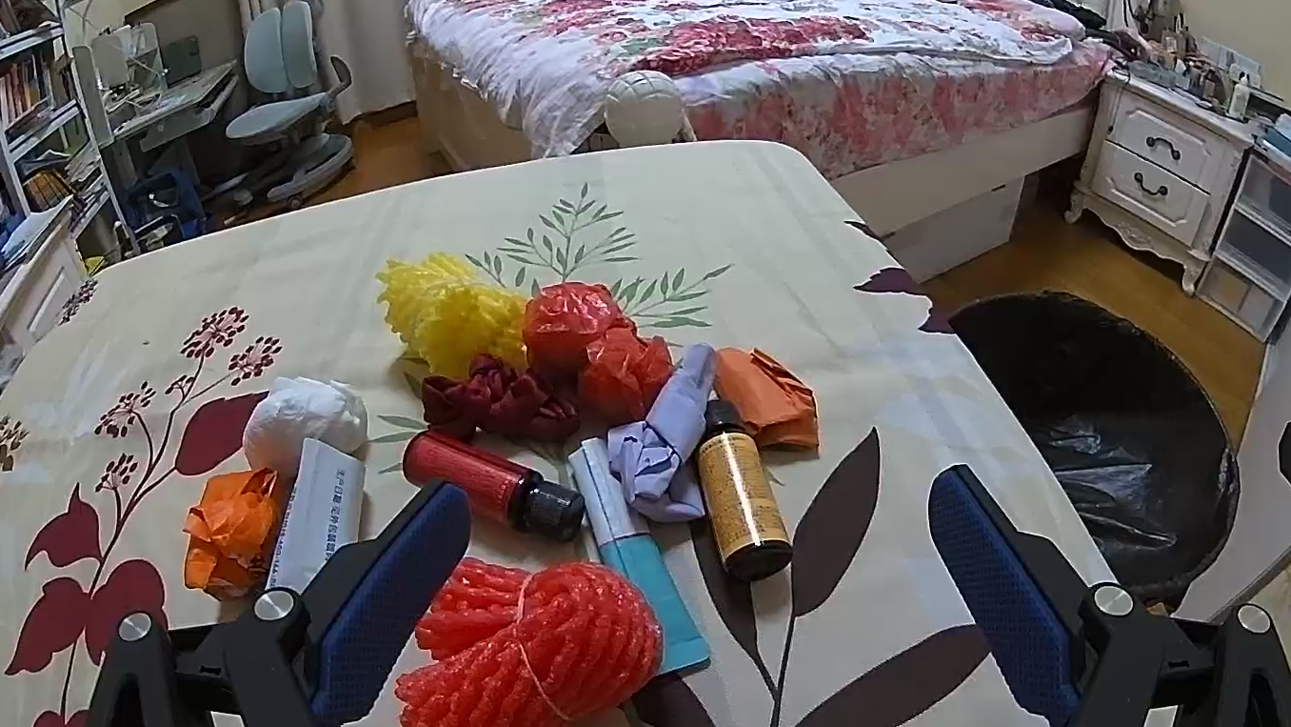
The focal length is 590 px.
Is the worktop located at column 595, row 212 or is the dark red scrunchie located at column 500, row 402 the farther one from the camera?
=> worktop
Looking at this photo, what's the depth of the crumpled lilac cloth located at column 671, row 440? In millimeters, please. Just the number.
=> 208
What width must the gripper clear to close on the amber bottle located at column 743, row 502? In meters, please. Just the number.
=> 0.023
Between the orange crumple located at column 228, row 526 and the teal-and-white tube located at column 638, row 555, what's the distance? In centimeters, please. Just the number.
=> 15.2
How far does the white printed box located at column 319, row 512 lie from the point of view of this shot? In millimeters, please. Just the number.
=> 175
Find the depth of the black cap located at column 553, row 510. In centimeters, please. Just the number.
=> 19.0
